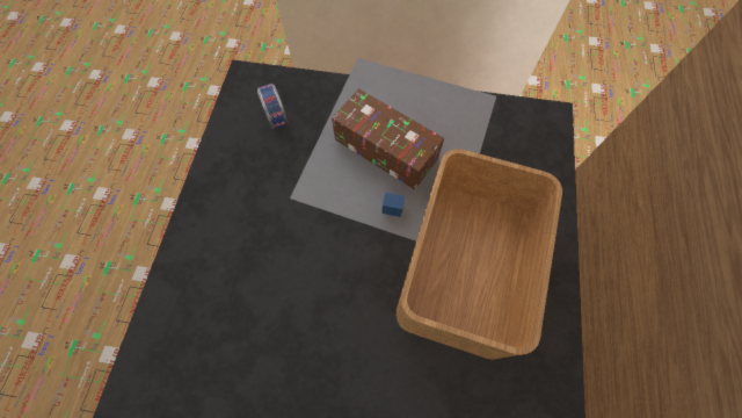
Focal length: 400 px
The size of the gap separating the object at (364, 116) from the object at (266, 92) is 9.5 centimeters.
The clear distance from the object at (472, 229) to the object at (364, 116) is 2.9 centimeters.
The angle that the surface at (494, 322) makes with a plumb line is 90°.
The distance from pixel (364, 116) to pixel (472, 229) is 29.0 centimeters.
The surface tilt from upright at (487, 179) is 0°.
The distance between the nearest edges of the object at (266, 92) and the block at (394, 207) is 24.8 centimeters.
